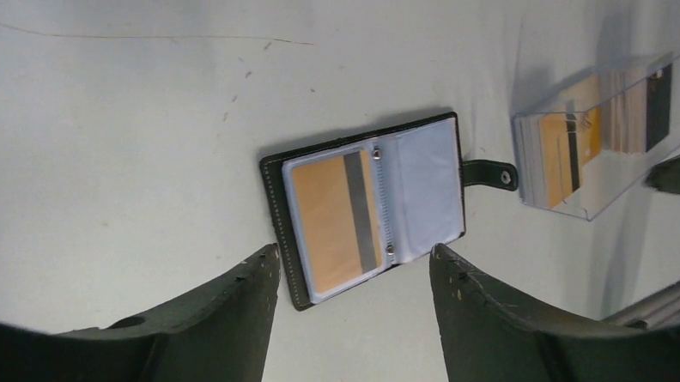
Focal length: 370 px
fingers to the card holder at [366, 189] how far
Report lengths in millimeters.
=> Looks like 101mm.
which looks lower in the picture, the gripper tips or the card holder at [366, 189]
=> In the picture, the gripper tips appear lower than the card holder at [366, 189].
